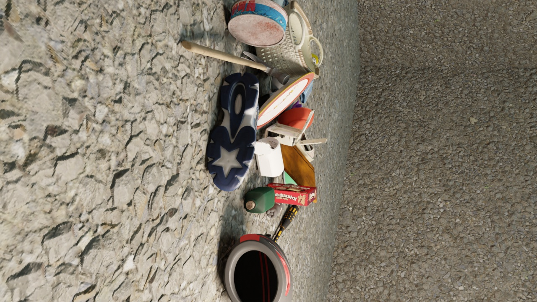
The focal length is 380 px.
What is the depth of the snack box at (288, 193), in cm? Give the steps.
Edges: (266, 185), (316, 191)
Physical size parallel to the image plane ~ 15.6 cm
Size in the image = sqrt((316 - 266)**2 + (191 - 185)**2) = 50 px
Distance from the camera = focal length * physical size / size in the image = 380 * 15.6 / 50 = 118.6 cm
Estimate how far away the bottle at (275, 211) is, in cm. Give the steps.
Edges: (268, 217), (282, 204)
Physical size parallel to the image plane ~ 6.2 cm
Size in the image = sqrt((282 - 268)**2 + (217 - 204)**2) = 19 px
Distance from the camera = focal length * physical size / size in the image = 380 * 6.2 / 19 = 124.0 cm
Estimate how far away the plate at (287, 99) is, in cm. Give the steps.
Edges: (257, 118), (314, 73)
Physical size parallel to the image plane ~ 19.4 cm
Size in the image = sqrt((314 - 257)**2 + (118 - 73)**2) = 73 px
Distance from the camera = focal length * physical size / size in the image = 380 * 19.4 / 73 = 101.0 cm
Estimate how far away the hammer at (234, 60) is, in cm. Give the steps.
Edges: (182, 41), (289, 79)
Physical size parallel to the image plane ~ 24.4 cm
Size in the image = sqrt((289 - 182)**2 + (79 - 41)**2) = 114 px
Distance from the camera = focal length * physical size / size in the image = 380 * 24.4 / 114 = 81.3 cm
